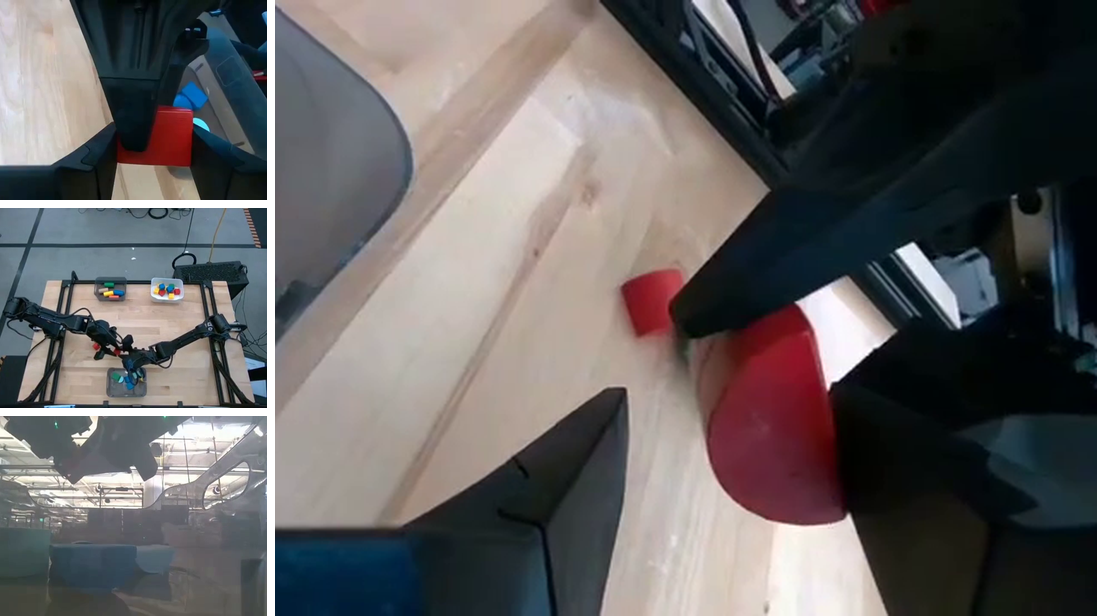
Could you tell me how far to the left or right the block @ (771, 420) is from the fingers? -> Right by 7 mm
